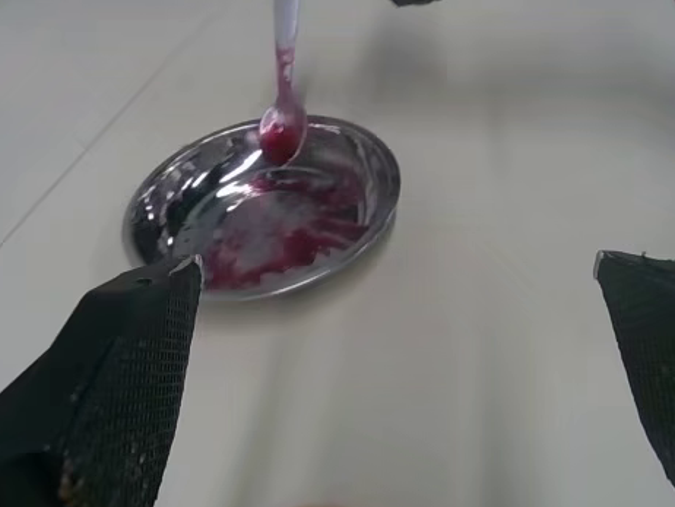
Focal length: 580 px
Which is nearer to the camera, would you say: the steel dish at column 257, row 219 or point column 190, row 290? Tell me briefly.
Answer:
It's point column 190, row 290.
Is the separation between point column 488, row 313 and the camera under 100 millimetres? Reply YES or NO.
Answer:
NO.
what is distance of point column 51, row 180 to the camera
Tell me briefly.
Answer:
The depth is 374 millimetres.
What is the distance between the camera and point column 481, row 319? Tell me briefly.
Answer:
Approximately 243 millimetres.
